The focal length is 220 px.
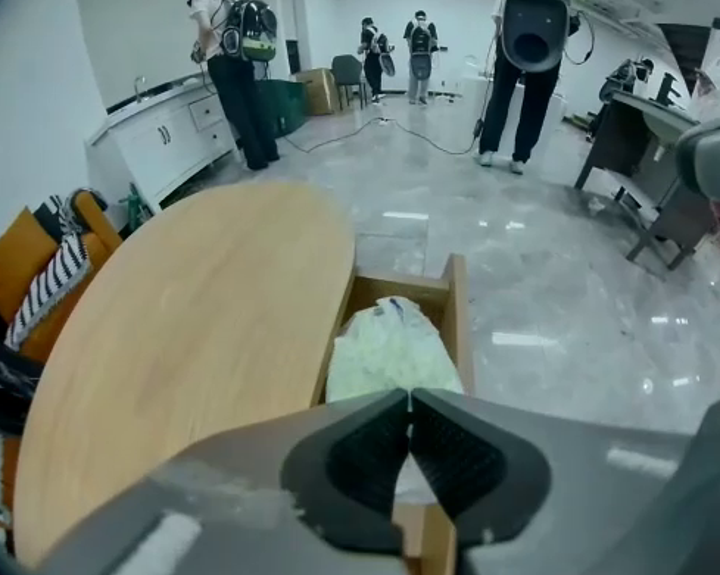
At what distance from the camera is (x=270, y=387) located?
154 millimetres

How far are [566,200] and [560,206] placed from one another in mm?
132

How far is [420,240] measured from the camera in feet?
2.852

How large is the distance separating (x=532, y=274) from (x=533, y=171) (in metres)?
1.139

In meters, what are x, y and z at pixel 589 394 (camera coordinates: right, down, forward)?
(0.642, 0.334, 0.401)

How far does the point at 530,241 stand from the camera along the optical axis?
78.4cm

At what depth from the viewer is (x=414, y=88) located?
8.381ft

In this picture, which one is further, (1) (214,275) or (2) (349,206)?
(2) (349,206)

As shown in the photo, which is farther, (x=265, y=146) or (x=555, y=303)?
(x=265, y=146)

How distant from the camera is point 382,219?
0.980 metres

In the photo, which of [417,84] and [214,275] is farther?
[417,84]

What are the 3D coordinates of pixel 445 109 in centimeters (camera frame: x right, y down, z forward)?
(114.5, -262.9, 252.5)

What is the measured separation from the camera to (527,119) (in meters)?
0.888

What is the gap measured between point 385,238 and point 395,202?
0.290 m

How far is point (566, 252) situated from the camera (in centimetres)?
71.6

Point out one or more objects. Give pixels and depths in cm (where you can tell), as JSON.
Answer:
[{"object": "orange chair", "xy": [36, 269]}, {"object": "drawer", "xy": [454, 313], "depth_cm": 21.4}]

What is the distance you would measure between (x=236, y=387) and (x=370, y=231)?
85.3 centimetres

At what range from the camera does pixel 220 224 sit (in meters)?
0.298
